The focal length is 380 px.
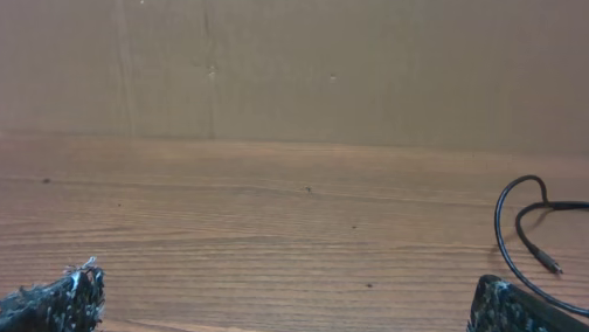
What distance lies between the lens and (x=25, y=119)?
0.663 meters

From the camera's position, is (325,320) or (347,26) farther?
(347,26)

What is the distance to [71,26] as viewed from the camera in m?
0.586

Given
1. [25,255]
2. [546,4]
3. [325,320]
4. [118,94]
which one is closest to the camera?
[325,320]

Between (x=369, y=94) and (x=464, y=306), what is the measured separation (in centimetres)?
35.5

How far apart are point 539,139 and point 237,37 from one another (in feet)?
1.651

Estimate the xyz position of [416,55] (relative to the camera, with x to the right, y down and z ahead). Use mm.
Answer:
(183, -166, 564)

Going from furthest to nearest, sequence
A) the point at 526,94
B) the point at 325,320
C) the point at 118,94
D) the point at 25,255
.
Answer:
the point at 118,94, the point at 526,94, the point at 25,255, the point at 325,320

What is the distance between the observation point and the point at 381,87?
58.8cm

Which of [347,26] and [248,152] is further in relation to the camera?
[248,152]

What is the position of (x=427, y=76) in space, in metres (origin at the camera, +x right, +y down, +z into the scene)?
(0.202, -0.137, 0.576)

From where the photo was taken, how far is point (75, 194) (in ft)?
1.586

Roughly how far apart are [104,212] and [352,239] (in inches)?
11.49

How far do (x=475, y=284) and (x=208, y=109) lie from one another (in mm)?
460

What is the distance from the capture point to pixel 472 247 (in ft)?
1.310

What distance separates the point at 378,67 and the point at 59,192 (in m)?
0.480

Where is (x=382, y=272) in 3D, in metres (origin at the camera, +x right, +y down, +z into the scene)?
(0.084, 0.101, 0.365)

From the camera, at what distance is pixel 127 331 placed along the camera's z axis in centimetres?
30.3

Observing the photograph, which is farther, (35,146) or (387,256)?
(35,146)

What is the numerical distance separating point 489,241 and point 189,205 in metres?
0.342

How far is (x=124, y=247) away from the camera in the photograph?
393 millimetres

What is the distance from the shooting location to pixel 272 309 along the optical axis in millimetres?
325

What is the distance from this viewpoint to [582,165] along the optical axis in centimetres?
57.1
